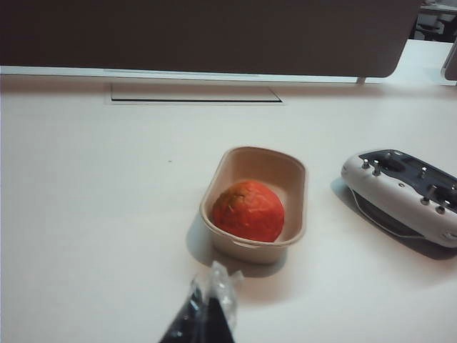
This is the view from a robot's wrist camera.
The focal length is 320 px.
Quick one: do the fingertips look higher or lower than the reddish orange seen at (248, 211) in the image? lower
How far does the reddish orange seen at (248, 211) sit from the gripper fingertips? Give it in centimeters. 22.1 cm
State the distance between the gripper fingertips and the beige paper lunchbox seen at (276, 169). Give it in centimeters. 37.3 cm
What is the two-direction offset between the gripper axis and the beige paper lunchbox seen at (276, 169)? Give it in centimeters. 6.6 cm to the right; 13.9 cm down
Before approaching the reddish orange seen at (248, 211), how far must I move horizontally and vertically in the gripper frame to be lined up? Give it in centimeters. 2.0 cm to the right; 10.6 cm down
